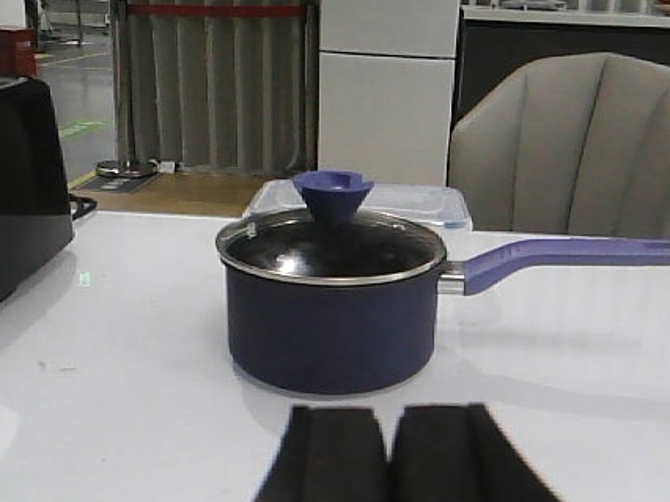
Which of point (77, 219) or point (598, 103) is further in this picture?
point (598, 103)

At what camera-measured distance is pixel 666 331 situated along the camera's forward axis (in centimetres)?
66.6

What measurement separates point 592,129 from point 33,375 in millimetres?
1344

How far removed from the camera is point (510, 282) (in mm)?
769

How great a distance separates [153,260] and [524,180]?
3.564 feet

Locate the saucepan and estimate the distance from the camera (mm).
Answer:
(329, 307), 515 mm

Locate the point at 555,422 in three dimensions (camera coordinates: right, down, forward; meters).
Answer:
(0.150, 0.117, 0.521)

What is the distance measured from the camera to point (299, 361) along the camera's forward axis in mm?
536

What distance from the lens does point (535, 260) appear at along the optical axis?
1.849 ft

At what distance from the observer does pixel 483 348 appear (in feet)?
2.053

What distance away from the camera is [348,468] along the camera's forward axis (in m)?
0.098

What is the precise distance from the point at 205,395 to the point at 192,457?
7.4 cm

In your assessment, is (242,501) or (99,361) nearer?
(242,501)

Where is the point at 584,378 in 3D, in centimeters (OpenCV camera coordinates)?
(19.0, 9.7, 58.2)

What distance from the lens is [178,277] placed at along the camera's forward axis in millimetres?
756

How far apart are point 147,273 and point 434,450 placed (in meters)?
0.692

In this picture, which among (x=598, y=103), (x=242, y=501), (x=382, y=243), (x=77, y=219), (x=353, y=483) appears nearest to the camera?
(x=353, y=483)

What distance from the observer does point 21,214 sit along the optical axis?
2.332ft
